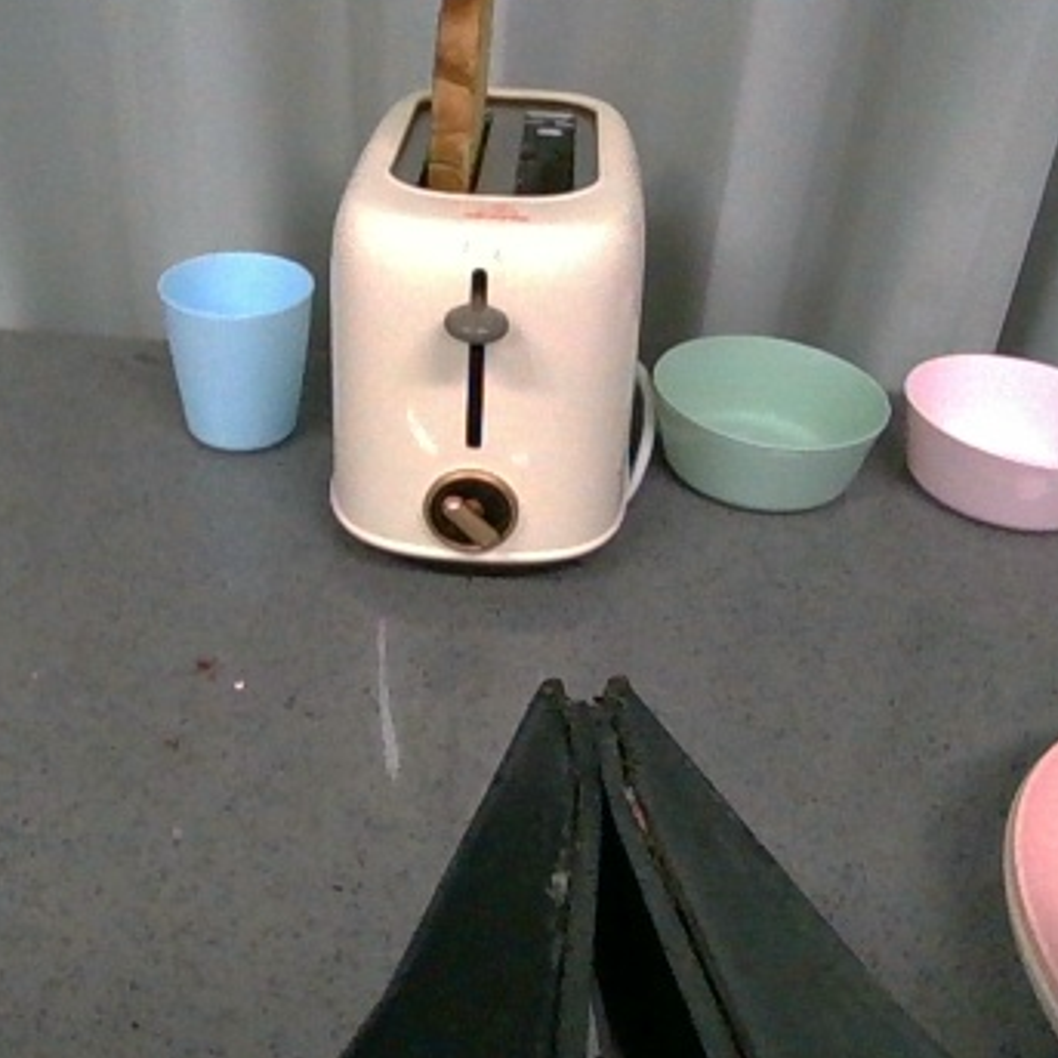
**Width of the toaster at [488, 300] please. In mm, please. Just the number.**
124

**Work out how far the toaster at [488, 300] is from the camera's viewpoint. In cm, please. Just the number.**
47.1

